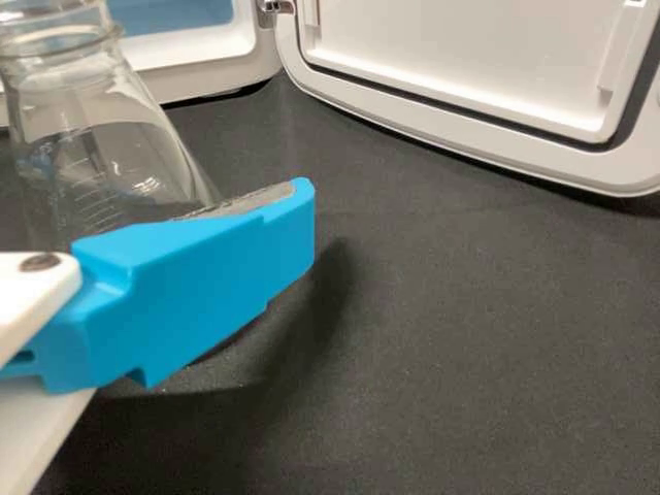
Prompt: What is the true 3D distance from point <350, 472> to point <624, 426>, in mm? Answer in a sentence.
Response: Point <350, 472> and point <624, 426> sit about 84 mm from each other.

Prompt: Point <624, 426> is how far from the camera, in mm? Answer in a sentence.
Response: Point <624, 426> is at a depth of 138 mm.

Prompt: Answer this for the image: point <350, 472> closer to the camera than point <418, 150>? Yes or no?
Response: yes

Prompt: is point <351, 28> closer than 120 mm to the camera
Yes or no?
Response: no

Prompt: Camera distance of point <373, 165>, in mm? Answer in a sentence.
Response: The depth of point <373, 165> is 258 mm.

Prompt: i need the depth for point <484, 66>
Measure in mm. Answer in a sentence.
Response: Point <484, 66> appears at a camera distance of 223 mm.

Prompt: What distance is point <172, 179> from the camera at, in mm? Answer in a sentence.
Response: From the viewpoint of this photo, point <172, 179> is 151 mm away.

